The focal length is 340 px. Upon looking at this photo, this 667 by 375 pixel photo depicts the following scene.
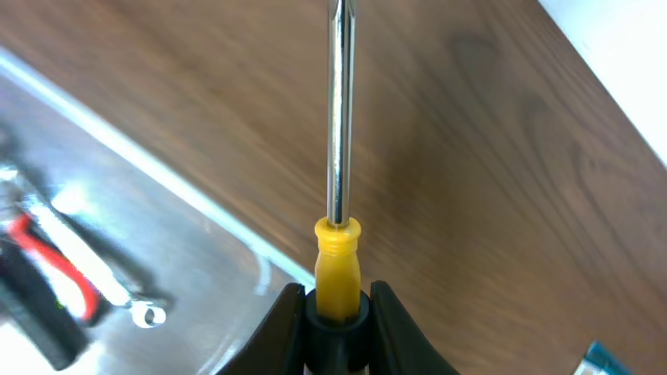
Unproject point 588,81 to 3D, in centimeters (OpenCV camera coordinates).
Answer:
(25.5, -10.3, 33.1)

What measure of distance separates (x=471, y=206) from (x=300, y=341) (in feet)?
0.847

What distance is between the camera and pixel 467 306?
30.8 centimetres

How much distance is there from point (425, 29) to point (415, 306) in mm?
235

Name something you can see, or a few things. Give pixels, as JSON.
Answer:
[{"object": "screwdriver", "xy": [336, 156]}]

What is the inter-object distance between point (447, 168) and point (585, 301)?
0.721 feet

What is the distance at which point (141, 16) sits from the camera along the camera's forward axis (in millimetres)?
222

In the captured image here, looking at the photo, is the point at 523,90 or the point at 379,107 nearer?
the point at 379,107

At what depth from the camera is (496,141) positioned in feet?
1.002

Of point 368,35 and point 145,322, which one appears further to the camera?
point 368,35

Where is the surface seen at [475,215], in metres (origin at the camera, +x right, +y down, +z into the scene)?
(0.131, 0.026, 0.304)

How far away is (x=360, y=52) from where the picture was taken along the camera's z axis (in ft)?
0.869

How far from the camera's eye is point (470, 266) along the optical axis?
0.307 m

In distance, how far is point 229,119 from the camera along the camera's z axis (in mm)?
242

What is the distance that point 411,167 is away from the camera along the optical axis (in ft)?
0.930

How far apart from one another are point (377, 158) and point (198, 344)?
0.195 m

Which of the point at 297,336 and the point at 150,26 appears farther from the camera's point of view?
the point at 150,26

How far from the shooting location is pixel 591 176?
340 millimetres
